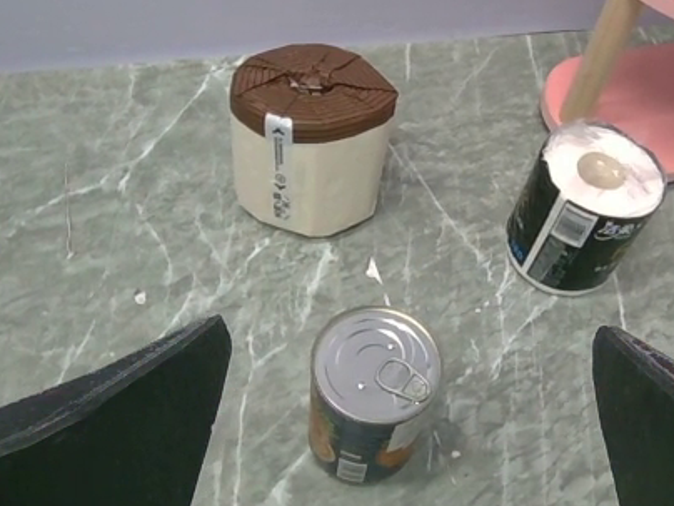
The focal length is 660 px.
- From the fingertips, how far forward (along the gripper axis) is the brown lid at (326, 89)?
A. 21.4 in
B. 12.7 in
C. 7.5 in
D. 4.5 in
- B.
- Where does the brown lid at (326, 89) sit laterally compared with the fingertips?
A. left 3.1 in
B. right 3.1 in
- A.
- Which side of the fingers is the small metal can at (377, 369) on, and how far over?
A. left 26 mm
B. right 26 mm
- A.
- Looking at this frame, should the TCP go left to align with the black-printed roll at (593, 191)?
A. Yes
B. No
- B.
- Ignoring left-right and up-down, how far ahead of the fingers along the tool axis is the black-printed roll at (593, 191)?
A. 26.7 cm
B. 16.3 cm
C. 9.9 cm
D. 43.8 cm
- A.
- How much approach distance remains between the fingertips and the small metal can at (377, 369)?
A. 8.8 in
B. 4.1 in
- B.
